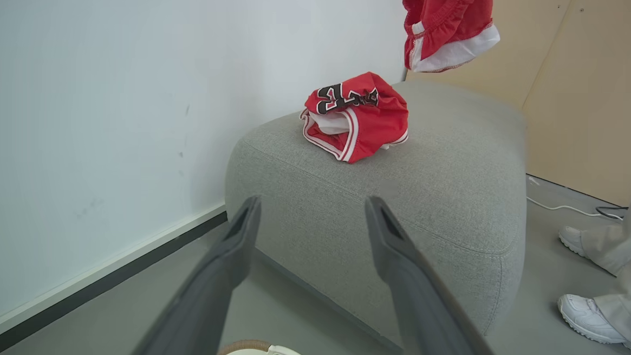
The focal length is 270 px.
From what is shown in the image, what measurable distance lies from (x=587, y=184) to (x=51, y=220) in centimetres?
196.9

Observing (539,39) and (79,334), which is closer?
(79,334)

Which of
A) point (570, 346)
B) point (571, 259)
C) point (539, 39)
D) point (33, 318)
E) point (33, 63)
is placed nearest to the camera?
point (33, 63)

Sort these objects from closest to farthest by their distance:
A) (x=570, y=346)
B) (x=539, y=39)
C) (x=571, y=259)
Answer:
(x=570, y=346)
(x=571, y=259)
(x=539, y=39)

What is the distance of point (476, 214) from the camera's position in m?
0.372

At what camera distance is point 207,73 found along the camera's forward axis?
55.6cm

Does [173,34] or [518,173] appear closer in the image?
[173,34]

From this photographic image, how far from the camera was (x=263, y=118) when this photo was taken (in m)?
0.737

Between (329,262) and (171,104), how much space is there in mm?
433

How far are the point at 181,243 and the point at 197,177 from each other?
0.177 metres

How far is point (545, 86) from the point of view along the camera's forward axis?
118.9cm

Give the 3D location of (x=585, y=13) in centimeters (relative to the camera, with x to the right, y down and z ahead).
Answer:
(110.8, -67.9, 102.9)

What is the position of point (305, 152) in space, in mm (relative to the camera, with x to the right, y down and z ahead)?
(-16, -44, 469)

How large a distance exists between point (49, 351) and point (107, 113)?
0.437 metres

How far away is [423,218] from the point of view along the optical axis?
37.2 cm

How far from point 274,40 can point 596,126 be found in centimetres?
146.0

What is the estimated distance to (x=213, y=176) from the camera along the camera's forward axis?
662 millimetres

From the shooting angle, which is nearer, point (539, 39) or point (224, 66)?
point (224, 66)

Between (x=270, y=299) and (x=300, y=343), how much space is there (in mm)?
116

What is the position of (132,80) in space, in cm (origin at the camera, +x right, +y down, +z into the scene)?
(-31.7, -16.9, 44.7)

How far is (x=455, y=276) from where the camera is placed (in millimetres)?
341

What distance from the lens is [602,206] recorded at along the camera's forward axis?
1158mm

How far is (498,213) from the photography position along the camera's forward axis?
15.08 inches
